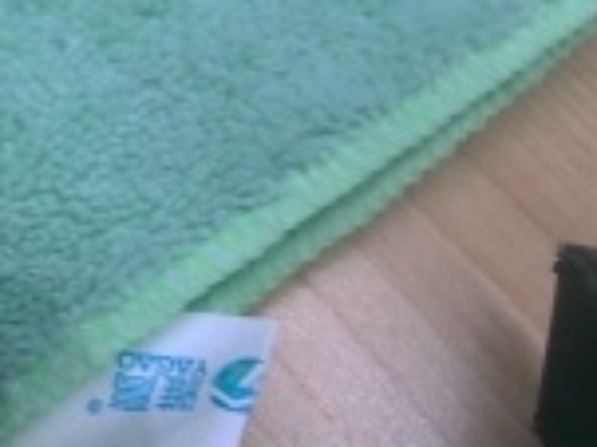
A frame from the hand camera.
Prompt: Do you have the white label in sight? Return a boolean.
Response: True

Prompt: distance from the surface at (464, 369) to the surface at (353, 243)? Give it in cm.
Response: 2.2

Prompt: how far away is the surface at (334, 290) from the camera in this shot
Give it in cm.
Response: 11.6

